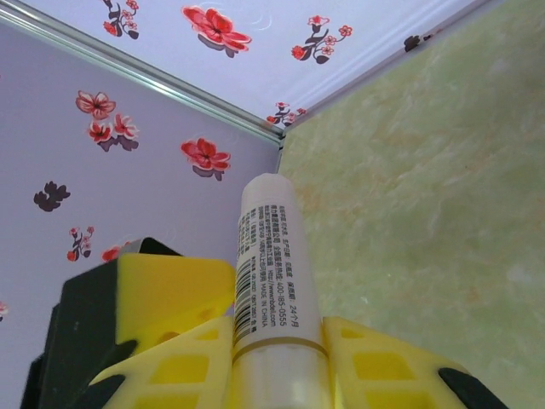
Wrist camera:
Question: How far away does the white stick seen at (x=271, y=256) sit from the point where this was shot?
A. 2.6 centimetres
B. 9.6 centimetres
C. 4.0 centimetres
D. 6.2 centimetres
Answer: B

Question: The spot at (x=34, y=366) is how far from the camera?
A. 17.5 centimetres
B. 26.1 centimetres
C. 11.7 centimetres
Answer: C

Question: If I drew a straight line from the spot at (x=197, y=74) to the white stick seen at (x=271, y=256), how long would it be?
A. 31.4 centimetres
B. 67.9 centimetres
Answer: B

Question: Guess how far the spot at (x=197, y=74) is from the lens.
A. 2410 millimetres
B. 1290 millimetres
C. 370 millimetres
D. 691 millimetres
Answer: D

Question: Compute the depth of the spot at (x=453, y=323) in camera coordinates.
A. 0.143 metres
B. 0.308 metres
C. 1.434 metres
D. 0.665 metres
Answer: B

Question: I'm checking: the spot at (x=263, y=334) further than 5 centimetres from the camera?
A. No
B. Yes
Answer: B

